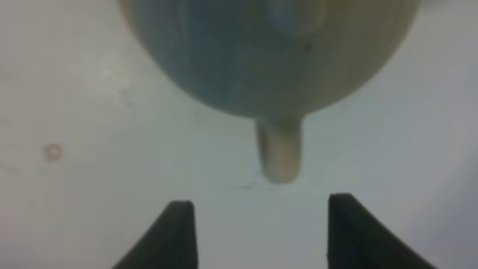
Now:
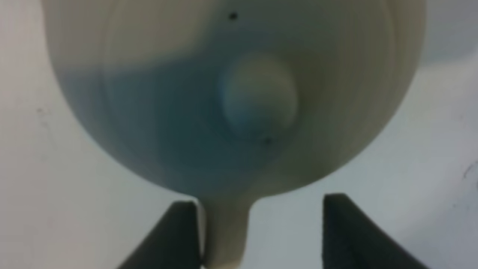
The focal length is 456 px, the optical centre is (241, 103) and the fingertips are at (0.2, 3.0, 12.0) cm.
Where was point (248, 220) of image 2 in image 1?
[300, 134]
